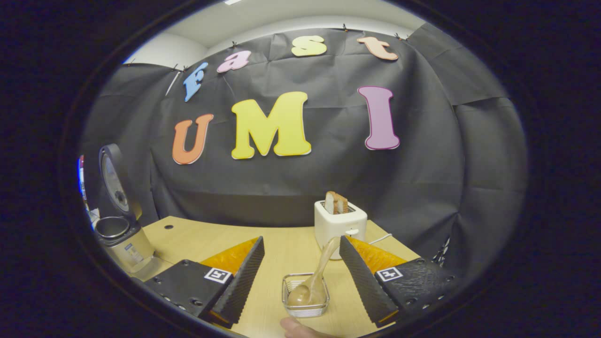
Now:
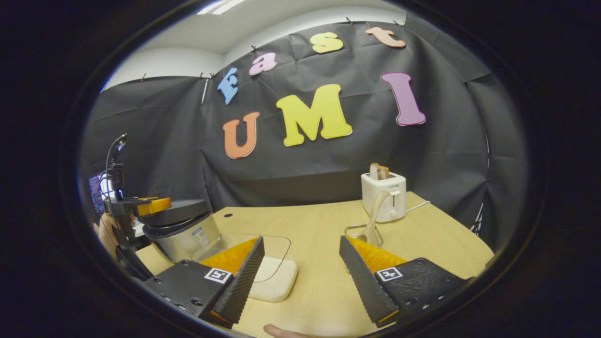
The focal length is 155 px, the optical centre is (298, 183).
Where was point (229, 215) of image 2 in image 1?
[170, 226]
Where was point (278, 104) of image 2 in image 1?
[233, 108]
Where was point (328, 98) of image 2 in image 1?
[290, 107]
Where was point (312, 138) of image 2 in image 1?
[264, 153]
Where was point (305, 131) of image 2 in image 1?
[257, 143]
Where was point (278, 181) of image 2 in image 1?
[220, 197]
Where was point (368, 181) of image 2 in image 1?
[322, 214]
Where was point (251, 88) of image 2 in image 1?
[213, 87]
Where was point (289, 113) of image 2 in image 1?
[243, 120]
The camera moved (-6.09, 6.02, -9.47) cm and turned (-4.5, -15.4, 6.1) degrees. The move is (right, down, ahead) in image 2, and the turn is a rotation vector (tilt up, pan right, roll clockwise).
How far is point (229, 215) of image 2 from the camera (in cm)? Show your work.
In image 1: (170, 226)
Lens distortion: too large to triangulate
Depth ≈ 82.2 cm
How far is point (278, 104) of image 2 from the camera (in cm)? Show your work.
In image 1: (233, 108)
Lens distortion: too large to triangulate
Depth ≈ 71.7 cm
